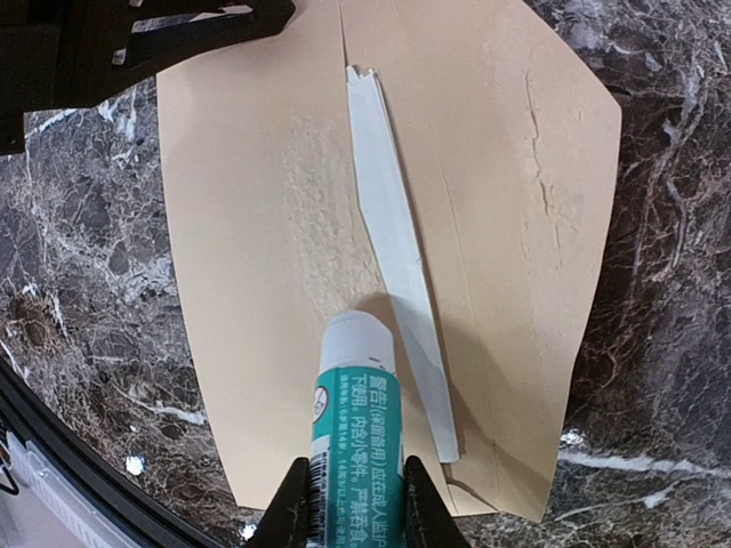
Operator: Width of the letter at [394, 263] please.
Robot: 13 mm
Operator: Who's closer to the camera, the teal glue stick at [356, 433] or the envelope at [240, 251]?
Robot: the teal glue stick
